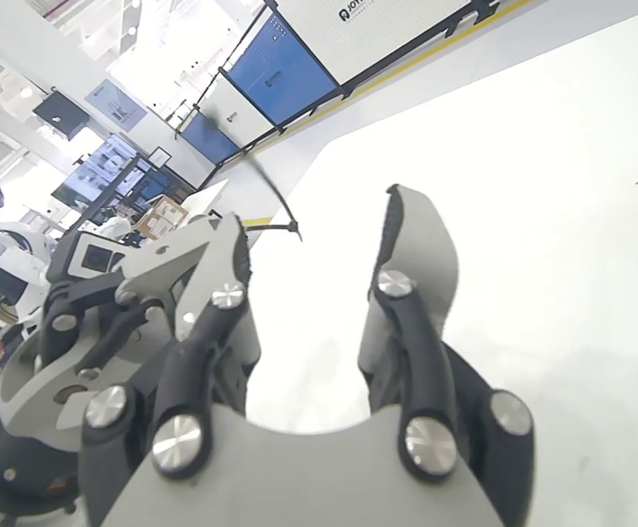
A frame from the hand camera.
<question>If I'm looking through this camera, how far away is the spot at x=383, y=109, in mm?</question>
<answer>roughly 2071 millimetres</answer>
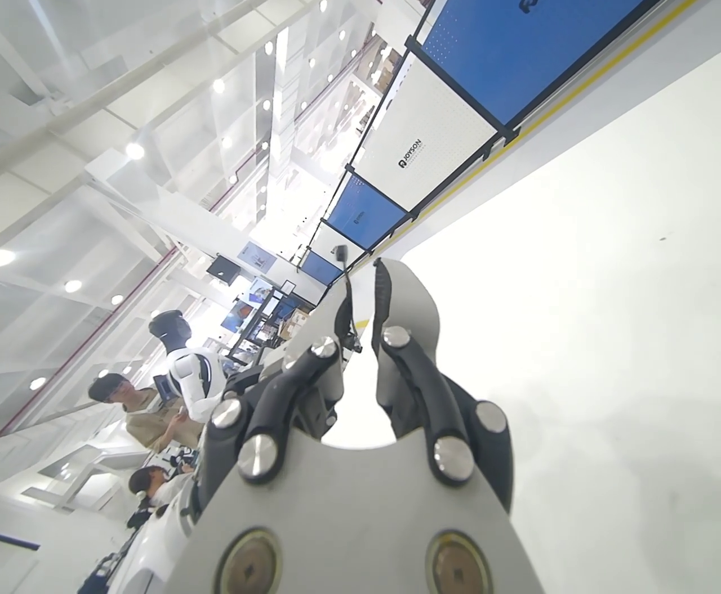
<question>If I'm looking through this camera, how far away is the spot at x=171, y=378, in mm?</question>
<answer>roughly 1503 millimetres</answer>
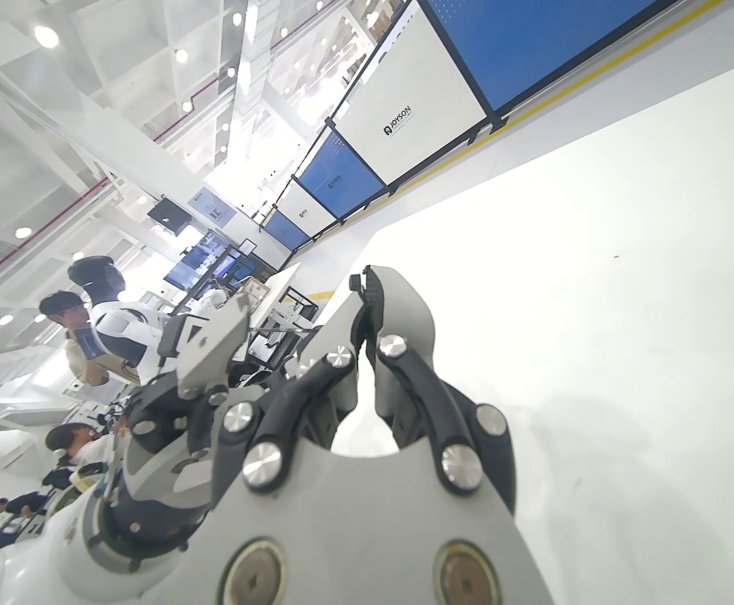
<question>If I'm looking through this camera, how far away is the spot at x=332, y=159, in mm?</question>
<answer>roughly 2978 millimetres</answer>
